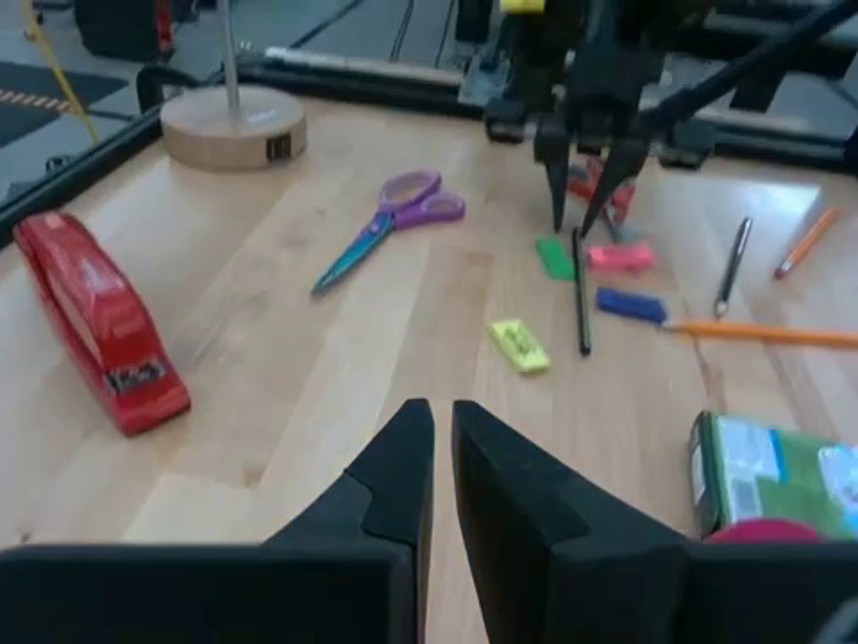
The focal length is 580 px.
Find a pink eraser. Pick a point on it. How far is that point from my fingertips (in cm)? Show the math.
Where the fingertips would meet: pixel (444, 429), depth ≈ 11.0 cm
Pink eraser: pixel (626, 256), depth ≈ 44.9 cm
Forward = object depth - fingertip depth = 44.9 - 11.0 = 33.9 cm
Right of the fingertips ≈ 17.3 cm
Down from the fingertips ≈ -7.4 cm
Straight-line distance = √(forward² + right² + down²) = √(33.9² + 17.3² + (-7.4)²) = 38.8 cm
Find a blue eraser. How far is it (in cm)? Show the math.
Position in the image: (642, 306)
Edge pixels: (595, 296), (665, 312)
Span in the image = √((665 - 595)² + (312 - 296)²) = 72 px
Real span ≈ 4.7 cm
Depth = focal length · real span / span in the image = 580 · 4.7 / 72 = 37.9 cm
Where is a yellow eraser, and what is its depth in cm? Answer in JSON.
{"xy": [519, 346], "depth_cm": 36.1}
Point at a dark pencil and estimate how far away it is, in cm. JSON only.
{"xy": [746, 226], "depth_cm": 51.0}
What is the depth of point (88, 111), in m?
2.80
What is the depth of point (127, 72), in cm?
325.6
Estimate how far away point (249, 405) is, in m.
0.32
